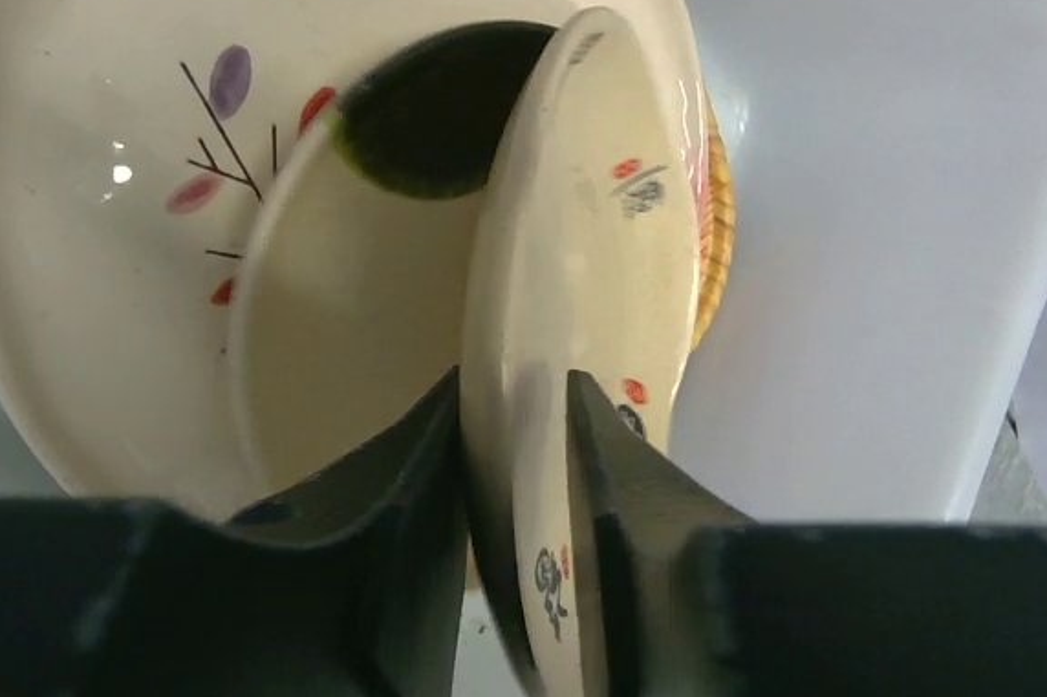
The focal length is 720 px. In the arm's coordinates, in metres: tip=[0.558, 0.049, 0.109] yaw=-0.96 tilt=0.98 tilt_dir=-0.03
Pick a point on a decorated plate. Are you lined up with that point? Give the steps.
Decorated plate: at (97, 130)
Spot straight below the gripper: (523, 384)
Gap right in the image: about -0.066 m
Gap up in the image: about 0.050 m
Image right, in the arm's axes = (cos(yaw), sin(yaw)) = (cos(-0.96), sin(-0.96)) = (0.574, -0.819)
Image up, in the arm's axes = (-sin(yaw), cos(yaw)) = (0.819, 0.574)
Move = gap right * image right + gap up * image up = -0.066 * (0.574, -0.819) + 0.050 * (0.819, 0.574) = (0.003, 0.083) m
Goal = tip + move = (0.558, 0.049) + (0.003, 0.083) = (0.561, 0.132) m
Distance to move = sqrt(0.003^2 + 0.083^2) = 0.083 m
Lined up (within 0.02 m)? 0.083 >= 0.02, so no
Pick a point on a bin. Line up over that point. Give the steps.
Bin: at (885, 112)
Spot straight below the gripper: (523, 384)
Gap right in the image: about 0.186 m
Gap up in the image: about 0.070 m
Image right, in the arm's axes = (cos(yaw), sin(yaw)) = (cos(-0.96), sin(-0.96)) = (0.574, -0.819)
Image up, in the arm's axes = (-sin(yaw), cos(yaw)) = (0.819, 0.574)
Move = gap right * image right + gap up * image up = 0.186 * (0.574, -0.819) + 0.070 * (0.819, 0.574) = (0.164, -0.112) m
Goal = tip + move = (0.558, 0.049) + (0.164, -0.112) = (0.722, -0.063) m
Distance to move = sqrt(0.164^2 + (-0.112)^2) = 0.199 m
Lined up before the move (within 0.02 m)? 0.199 >= 0.02, so no
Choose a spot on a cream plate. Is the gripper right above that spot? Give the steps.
Cream plate: at (582, 203)
Spot straight below the gripper: (523, 384)
Gap right in the image: about 0.024 m
Gap up in the image: about 0.037 m
Image right, in the arm's axes = (cos(yaw), sin(yaw)) = (cos(-0.96), sin(-0.96)) = (0.574, -0.819)
Image up, in the arm's axes = (-sin(yaw), cos(yaw)) = (0.819, 0.574)
Move = gap right * image right + gap up * image up = 0.024 * (0.574, -0.819) + 0.037 * (0.819, 0.574) = (0.044, 0.002) m
Goal = tip + move = (0.558, 0.049) + (0.044, 0.002) = (0.602, 0.051) m
Distance to move = sqrt(0.044^2 + 0.002^2) = 0.044 m
Lined up (within 0.02 m)? 0.044 >= 0.02, so no
